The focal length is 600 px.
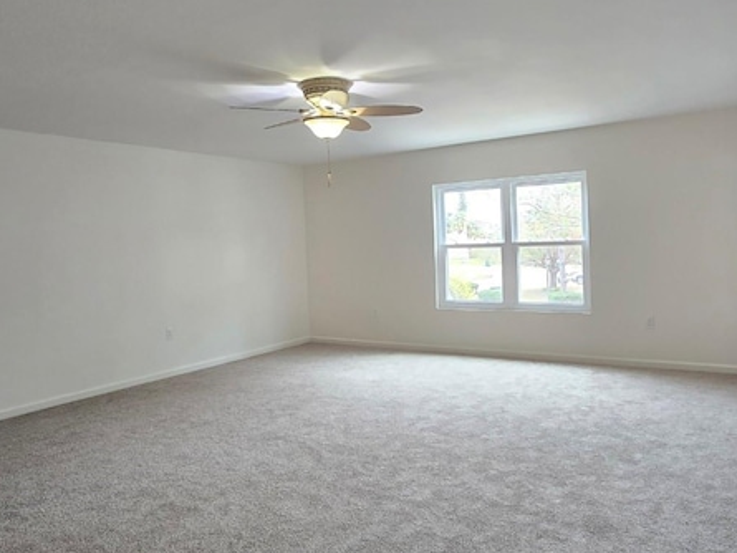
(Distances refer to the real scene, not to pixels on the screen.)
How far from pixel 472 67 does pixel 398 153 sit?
3289 mm

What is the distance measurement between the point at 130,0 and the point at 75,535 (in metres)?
2.32

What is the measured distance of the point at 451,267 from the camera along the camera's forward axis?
674 cm

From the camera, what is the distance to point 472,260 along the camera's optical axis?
6573 millimetres

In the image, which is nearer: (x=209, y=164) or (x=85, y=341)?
(x=85, y=341)

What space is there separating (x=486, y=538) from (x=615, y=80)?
9.86ft

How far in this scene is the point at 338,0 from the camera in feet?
8.17

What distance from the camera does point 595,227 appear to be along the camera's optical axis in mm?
5659

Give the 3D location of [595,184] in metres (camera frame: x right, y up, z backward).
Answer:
(2.17, 0.88, -5.62)

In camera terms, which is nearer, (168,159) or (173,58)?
(173,58)

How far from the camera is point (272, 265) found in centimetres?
717

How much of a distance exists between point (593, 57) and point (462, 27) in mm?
1001

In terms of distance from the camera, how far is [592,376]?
5.16m

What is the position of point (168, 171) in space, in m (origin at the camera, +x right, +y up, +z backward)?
(-2.00, 1.06, -5.98)

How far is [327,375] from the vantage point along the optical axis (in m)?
5.71

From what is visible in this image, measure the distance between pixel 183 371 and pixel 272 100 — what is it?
3165 mm

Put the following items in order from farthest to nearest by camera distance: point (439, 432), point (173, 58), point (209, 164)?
point (209, 164) → point (439, 432) → point (173, 58)

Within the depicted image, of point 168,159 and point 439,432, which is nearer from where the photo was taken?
point 439,432

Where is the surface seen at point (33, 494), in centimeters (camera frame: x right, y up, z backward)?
(-175, -114, -322)

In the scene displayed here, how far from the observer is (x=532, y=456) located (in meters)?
3.40

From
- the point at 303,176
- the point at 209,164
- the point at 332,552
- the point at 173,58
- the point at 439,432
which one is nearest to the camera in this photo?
the point at 332,552

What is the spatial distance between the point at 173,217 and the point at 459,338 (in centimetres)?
328

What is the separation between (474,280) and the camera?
21.6ft
